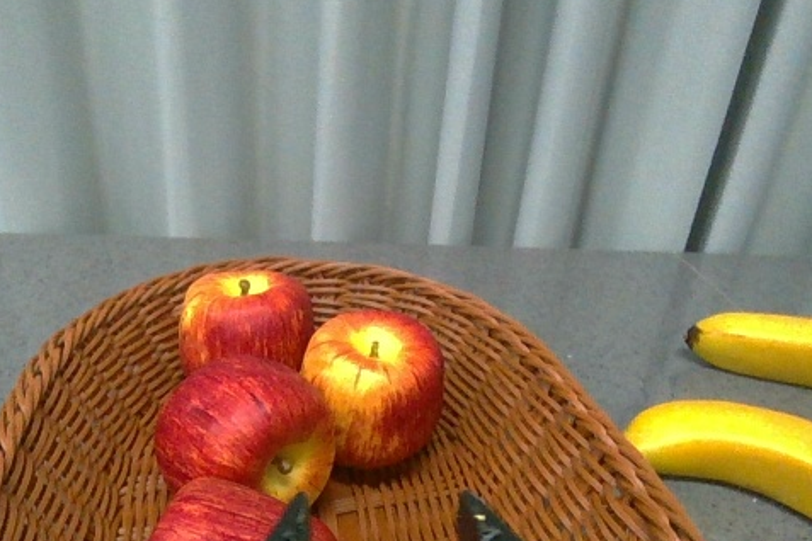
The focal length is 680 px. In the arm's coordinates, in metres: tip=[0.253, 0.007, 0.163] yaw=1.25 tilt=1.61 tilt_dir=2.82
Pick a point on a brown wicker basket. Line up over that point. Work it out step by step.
Brown wicker basket: at (21, 502)
Spot straight below the gripper: below the picture
Offset right in the picture ≈ -0.109 m
Offset up in the picture ≈ 0.112 m
Picture right, in the arm's axes = (cos(yaw), sin(yaw)) = (cos(1.25), sin(1.25)) = (0.315, 0.949)
Picture up, in the arm's axes = (-sin(yaw), cos(yaw)) = (-0.949, 0.315)
Move = offset right × picture right + offset up × picture up = -0.109 × (0.315, 0.949) + 0.112 × (-0.949, 0.315) = (-0.141, -0.068) m
New position = tip + move = (0.253, 0.007) + (-0.141, -0.068) = (0.112, -0.061) m
Length of the move = √((-0.141)² + (-0.068)²) = 0.157 m
Already lined up (within 0.02 m)? 0.157 ≥ 0.02, so no
